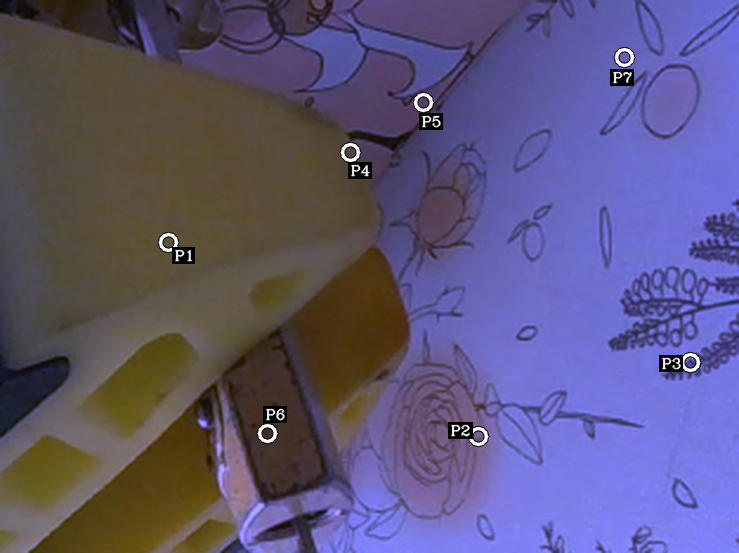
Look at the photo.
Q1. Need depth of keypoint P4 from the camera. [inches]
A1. Around 3.8 in.

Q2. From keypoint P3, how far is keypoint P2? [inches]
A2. I'd say 1.6 in.

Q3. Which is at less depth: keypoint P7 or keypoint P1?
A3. Going with keypoint P1.

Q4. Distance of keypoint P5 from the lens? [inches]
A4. The depth is 6.4 in.

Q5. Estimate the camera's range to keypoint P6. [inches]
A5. 3.6 in.

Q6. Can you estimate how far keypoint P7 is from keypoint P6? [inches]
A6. Looks like 2.8 in.

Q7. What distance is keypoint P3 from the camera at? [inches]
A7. About 4.3 in.

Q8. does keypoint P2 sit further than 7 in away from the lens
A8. No.

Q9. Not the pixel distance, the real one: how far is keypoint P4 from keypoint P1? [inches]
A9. It's about 1.0 in.

